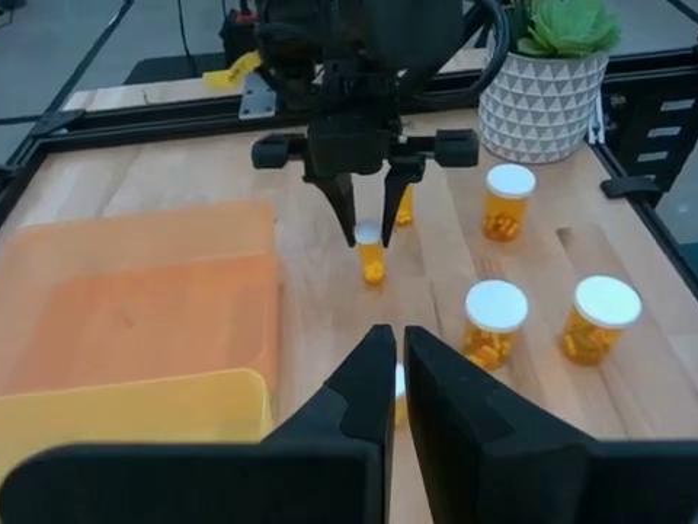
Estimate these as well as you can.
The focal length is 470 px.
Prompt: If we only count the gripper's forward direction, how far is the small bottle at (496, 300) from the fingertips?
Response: Depth-wise, along the approach, the small bottle at (496, 300) lies in front of the fingers by 0.222 m.

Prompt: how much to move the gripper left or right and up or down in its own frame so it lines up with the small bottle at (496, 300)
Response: The in-plane displacement from the gripper axis to the small bottle at (496, 300) amounts to 0.092 m right and 0.087 m down.

